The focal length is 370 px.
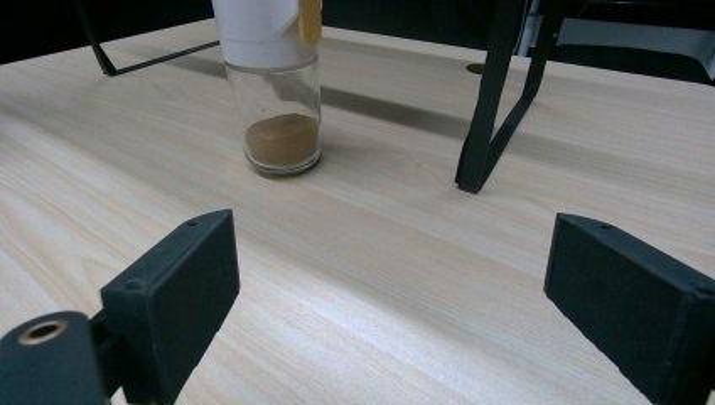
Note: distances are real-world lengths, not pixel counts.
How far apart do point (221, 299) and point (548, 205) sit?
288mm

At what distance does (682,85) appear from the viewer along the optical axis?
0.510 meters

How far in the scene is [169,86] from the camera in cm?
52.1

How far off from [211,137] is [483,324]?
12.94 inches

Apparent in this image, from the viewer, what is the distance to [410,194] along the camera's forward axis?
313 mm

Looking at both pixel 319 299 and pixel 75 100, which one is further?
pixel 75 100

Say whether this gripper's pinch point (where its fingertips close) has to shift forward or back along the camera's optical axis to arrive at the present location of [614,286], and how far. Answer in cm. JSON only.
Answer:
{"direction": "back", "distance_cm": 3.5}

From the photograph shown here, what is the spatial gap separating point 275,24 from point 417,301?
0.699ft

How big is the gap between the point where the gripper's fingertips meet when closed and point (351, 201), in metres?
0.195

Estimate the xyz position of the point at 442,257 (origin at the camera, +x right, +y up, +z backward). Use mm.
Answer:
(61, -38, -256)

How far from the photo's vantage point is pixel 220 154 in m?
0.369

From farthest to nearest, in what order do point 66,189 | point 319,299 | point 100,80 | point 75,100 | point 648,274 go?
point 100,80
point 75,100
point 66,189
point 319,299
point 648,274

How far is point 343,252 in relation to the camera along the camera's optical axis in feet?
0.855

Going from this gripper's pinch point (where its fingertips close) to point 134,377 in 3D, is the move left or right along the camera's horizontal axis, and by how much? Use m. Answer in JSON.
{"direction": "left", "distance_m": 0.047}

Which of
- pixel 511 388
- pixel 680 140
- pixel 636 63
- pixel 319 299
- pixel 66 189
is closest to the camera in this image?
pixel 511 388

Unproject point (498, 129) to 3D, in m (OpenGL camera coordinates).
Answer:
(0.158, 0.083, -0.405)

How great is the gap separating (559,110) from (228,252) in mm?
471

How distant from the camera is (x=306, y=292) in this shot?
0.232 metres

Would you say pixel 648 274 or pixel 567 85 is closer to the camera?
pixel 648 274

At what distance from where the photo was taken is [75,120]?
0.435 meters

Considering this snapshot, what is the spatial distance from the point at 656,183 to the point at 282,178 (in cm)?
33.6

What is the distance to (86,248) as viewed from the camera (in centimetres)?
26.3

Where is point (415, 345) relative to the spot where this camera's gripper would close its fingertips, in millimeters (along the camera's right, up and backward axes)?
(24, -70, -90)

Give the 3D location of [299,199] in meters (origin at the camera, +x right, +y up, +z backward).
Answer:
(-0.048, 0.003, -0.308)

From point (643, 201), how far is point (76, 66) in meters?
0.791

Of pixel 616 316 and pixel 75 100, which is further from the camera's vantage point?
pixel 75 100

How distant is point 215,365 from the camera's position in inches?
7.63
